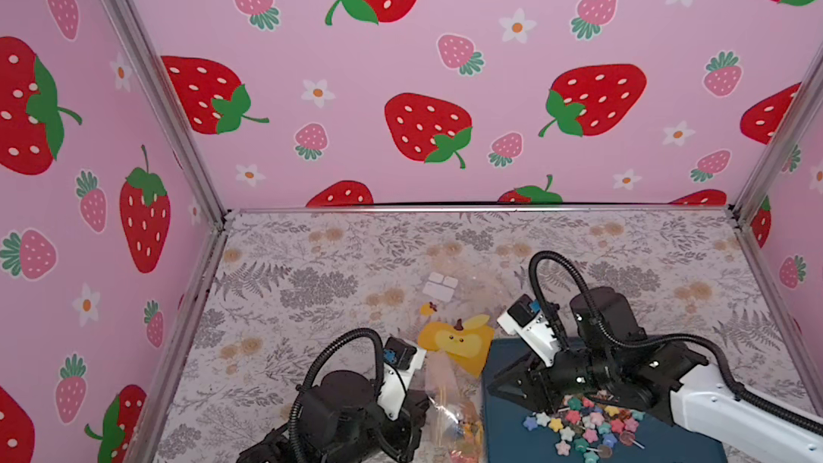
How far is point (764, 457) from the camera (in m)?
0.519
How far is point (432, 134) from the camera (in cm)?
114.7
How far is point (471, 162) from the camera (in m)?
1.202
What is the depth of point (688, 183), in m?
1.239
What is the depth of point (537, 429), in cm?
91.0
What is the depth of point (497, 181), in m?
1.234
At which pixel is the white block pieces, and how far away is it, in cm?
(438, 285), 106.9 cm
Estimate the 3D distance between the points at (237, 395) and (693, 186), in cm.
104.0
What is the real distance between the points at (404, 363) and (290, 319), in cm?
48.3
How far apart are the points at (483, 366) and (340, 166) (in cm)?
54.4
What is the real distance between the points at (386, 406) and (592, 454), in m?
0.398
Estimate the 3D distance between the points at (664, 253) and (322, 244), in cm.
72.8
